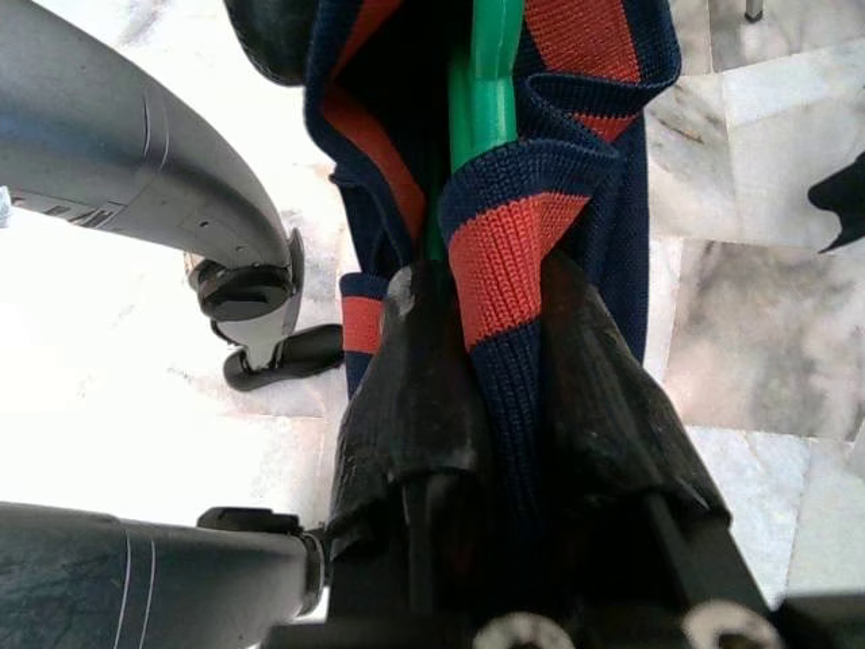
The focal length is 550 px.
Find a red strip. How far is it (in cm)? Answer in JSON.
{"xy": [500, 246], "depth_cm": 6.1}
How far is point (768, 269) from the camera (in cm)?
86.4
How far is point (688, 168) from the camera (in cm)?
91.6
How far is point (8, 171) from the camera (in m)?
0.259
